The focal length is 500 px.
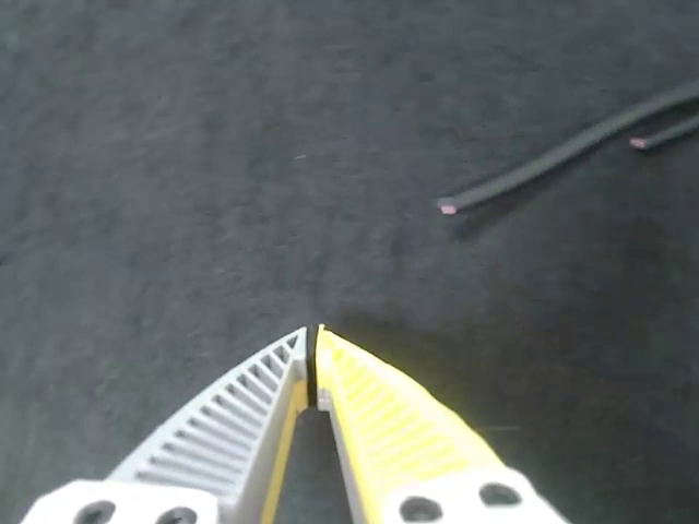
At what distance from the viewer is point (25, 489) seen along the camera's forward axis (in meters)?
0.14

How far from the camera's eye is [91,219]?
142 mm

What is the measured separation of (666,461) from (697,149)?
86 mm

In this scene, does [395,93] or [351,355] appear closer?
[351,355]

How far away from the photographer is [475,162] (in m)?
0.14

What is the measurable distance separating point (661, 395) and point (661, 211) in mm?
50

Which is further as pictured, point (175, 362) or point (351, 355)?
point (175, 362)

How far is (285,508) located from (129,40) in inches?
5.51

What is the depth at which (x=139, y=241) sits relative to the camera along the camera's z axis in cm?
14.1

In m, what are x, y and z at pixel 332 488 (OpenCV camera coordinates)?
(-0.001, 0.062, 0.133)

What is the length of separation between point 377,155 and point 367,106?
0.01 metres

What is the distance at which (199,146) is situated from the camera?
14.3 cm

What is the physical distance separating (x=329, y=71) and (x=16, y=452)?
13.8 cm

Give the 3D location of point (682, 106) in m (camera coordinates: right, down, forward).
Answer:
(0.097, -0.042, 0.140)

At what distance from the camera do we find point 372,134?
0.14m

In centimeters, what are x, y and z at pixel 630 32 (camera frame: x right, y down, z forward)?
(8.4, -6.4, 14.3)

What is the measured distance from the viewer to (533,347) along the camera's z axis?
135 mm

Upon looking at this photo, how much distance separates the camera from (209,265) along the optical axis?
0.459 ft

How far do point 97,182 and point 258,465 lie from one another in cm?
9.8

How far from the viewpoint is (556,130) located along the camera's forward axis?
14.1cm
